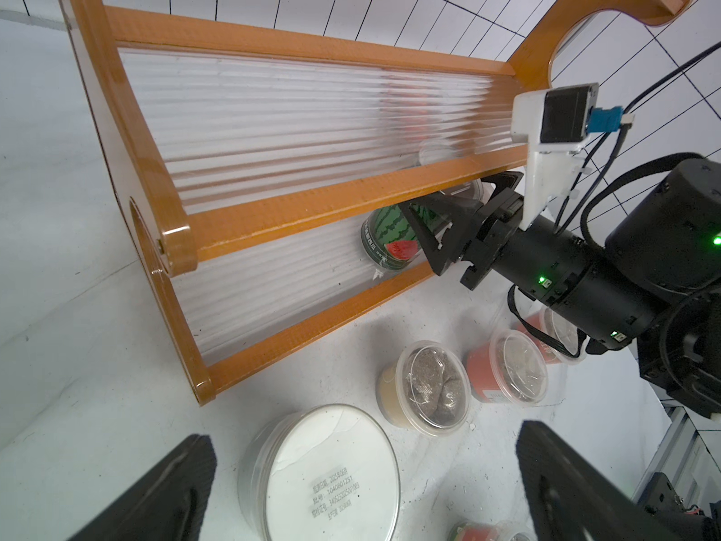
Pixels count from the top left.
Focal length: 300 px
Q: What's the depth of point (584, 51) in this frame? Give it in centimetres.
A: About 63.1 cm
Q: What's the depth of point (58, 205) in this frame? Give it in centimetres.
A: About 24.3 cm
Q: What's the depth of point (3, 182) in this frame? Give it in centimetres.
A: About 23.1 cm
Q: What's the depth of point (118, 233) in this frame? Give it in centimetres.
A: About 25.6 cm
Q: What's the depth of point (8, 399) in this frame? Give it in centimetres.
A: About 18.8 cm
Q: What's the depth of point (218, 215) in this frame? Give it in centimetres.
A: About 13.9 cm
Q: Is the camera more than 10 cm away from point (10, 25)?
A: Yes
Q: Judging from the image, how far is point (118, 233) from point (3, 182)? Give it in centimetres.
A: About 8.7 cm
